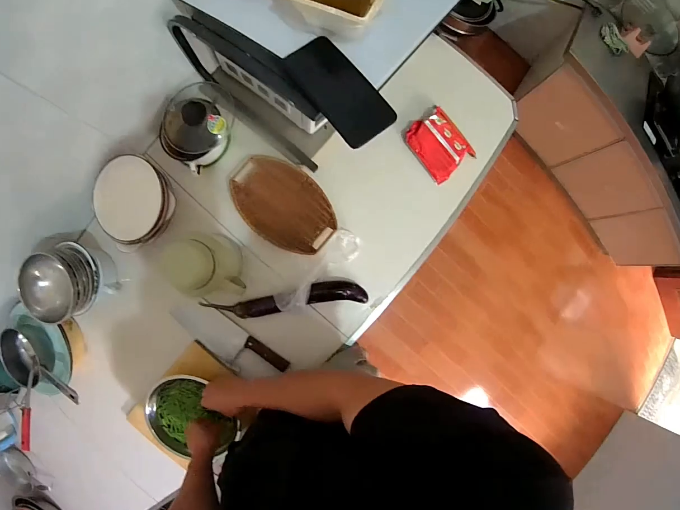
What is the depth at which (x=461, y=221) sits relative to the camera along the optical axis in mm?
1550

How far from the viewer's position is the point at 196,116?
0.644 metres

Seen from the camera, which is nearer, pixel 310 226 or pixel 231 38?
pixel 231 38

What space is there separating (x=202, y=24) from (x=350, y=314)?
2.162ft

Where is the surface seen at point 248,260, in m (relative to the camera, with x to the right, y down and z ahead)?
(-0.199, 0.014, 0.737)

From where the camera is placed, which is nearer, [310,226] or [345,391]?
[345,391]

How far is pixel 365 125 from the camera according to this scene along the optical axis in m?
0.420

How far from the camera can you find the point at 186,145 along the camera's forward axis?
74.0cm

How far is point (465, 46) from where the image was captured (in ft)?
4.775

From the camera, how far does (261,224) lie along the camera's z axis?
0.752 metres

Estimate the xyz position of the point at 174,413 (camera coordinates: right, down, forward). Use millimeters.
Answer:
(-378, 396, 702)

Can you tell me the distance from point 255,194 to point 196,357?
0.415 m

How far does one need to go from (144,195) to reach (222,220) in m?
0.483

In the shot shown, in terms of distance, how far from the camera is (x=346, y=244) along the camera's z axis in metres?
0.760

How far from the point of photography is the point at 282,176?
0.741m

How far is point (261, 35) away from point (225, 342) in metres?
0.642

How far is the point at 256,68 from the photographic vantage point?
0.429 metres

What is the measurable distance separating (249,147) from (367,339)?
3.461 ft

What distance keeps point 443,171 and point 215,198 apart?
54.3 centimetres

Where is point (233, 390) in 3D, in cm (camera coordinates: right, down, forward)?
(-18.2, 25.1, 57.1)
